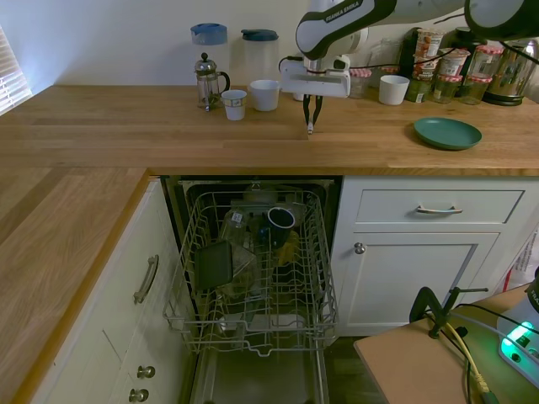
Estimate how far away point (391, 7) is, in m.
0.59
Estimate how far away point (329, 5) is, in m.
0.79
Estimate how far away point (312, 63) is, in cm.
87.7
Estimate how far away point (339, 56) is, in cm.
88.6
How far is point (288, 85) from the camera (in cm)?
94.7
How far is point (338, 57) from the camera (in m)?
0.88
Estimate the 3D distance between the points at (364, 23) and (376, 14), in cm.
2.9
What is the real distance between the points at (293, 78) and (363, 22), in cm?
31.9
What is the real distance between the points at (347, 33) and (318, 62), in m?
0.20
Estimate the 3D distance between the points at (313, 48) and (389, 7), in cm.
18.3
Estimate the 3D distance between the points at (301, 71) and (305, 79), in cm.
2.4
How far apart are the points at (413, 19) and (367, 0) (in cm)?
9.2
